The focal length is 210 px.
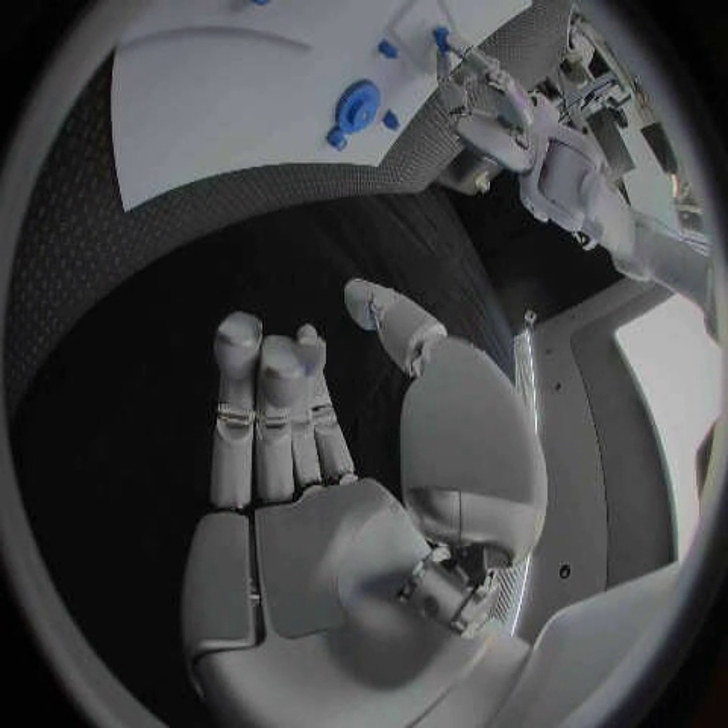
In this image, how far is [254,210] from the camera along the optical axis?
22.1cm

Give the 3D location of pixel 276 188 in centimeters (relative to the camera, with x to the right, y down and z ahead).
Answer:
(-10.7, -18.4, 21.9)

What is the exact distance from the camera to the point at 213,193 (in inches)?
5.91

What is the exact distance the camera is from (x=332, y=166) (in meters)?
0.258

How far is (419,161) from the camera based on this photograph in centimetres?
42.8

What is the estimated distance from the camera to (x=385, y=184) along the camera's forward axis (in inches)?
17.40

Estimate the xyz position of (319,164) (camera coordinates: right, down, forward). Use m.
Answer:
(-0.056, -0.226, 0.235)

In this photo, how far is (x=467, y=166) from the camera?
1.106 metres

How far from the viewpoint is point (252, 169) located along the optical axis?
164 mm

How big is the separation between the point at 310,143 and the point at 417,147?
31.9 cm

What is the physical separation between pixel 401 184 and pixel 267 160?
0.465 metres

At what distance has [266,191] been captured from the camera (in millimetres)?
210

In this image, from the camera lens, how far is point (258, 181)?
18.6 cm

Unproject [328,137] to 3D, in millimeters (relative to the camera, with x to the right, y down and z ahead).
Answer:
(-37, -224, 192)
